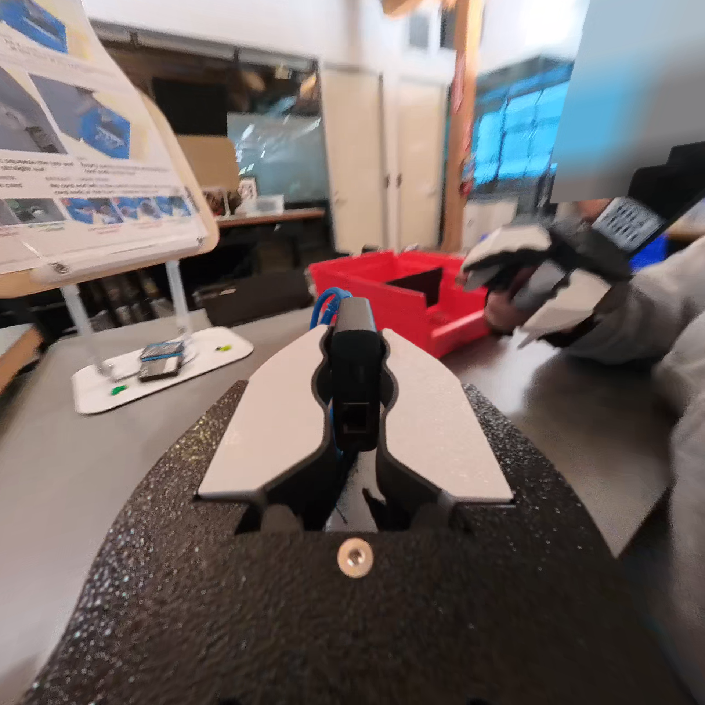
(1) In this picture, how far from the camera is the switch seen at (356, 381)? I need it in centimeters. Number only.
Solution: 11.2
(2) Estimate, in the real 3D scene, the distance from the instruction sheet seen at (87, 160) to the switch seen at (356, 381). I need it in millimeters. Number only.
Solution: 468
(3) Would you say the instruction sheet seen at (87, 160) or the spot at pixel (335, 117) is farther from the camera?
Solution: spot at pixel (335, 117)
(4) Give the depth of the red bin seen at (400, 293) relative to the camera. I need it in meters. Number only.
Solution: 0.372
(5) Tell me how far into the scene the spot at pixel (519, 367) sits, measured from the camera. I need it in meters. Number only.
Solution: 0.381
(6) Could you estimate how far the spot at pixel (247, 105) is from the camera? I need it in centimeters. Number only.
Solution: 334.7
